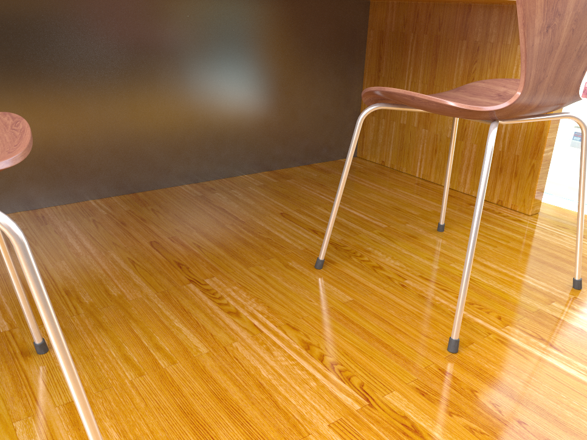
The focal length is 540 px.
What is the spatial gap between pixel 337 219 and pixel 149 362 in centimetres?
73

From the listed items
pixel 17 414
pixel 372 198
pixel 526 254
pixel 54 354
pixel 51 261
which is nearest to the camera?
pixel 17 414

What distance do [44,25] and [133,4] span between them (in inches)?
9.1

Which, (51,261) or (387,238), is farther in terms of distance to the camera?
(387,238)

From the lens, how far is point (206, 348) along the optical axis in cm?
88

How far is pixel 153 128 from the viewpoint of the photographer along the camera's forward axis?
5.07 ft

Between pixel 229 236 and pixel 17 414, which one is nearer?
pixel 17 414

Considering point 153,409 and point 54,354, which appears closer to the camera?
point 153,409

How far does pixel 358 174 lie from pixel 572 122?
0.67 meters

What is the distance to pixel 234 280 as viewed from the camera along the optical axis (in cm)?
110

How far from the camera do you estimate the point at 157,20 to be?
146cm

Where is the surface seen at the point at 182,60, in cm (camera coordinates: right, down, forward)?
(-32, -45, 153)

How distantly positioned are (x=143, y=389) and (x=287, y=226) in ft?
2.21

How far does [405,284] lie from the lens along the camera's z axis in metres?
1.12

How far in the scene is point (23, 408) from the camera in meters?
0.74

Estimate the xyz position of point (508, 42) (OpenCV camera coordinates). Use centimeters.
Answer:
(59, -49, 149)

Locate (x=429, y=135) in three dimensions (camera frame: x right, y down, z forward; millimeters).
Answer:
(447, -278, 1767)

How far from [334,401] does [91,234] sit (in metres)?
0.78

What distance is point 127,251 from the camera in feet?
3.97

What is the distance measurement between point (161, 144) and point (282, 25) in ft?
1.76

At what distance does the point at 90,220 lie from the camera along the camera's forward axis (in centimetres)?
137

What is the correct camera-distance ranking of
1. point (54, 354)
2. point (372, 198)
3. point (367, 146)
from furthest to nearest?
point (367, 146) → point (372, 198) → point (54, 354)

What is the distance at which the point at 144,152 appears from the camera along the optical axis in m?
1.55
